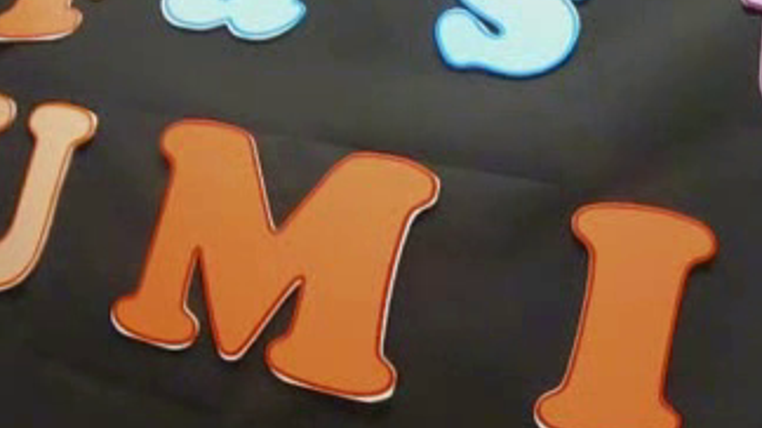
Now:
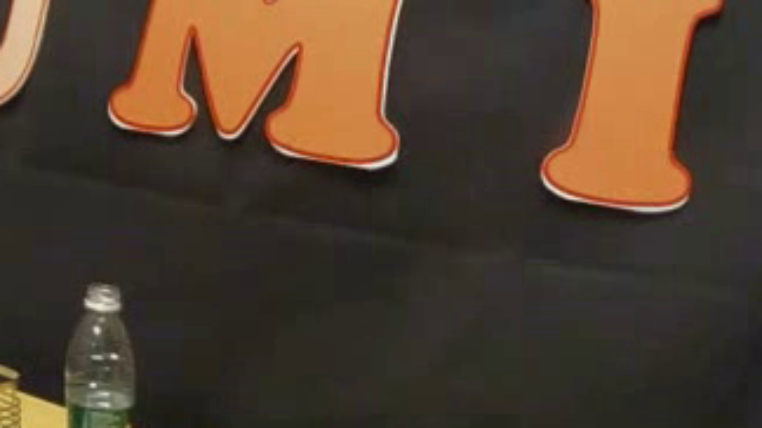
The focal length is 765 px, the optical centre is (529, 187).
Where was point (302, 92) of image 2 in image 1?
[303, 324]
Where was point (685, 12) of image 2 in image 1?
[678, 260]
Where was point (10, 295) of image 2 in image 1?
out of view
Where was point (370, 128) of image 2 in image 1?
[368, 363]
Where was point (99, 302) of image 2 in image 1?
out of view
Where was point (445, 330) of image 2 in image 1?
out of view
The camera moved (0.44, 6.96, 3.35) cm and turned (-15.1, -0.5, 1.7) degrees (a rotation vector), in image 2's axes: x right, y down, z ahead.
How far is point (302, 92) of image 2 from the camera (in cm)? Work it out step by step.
In image 1: (303, 324)
Lens distortion: too large to triangulate
Depth by eye: about 76.4 cm
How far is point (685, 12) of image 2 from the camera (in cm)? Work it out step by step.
In image 1: (678, 260)
Lens distortion: too large to triangulate
Depth by eye: about 76.0 cm
